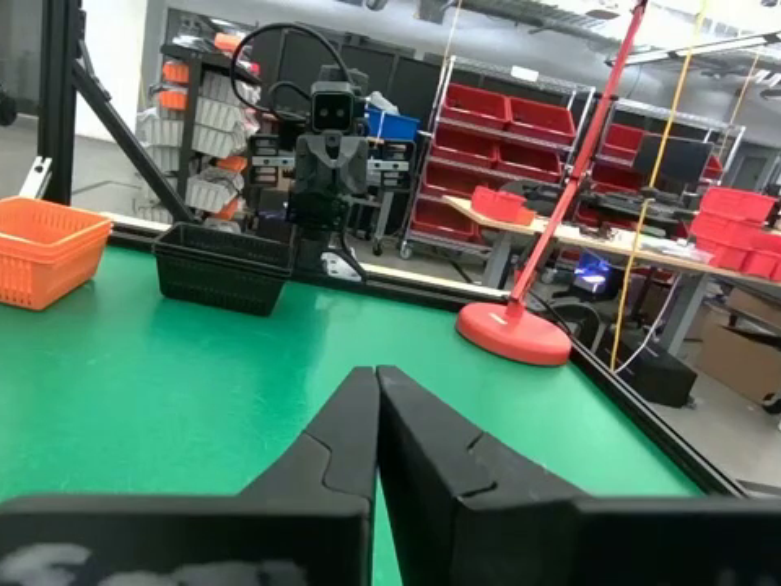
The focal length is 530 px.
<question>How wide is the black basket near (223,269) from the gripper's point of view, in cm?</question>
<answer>13.6 cm</answer>
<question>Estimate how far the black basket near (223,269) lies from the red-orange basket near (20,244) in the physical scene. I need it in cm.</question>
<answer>19.1 cm</answer>
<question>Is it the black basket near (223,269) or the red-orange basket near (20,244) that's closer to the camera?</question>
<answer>The red-orange basket</answer>
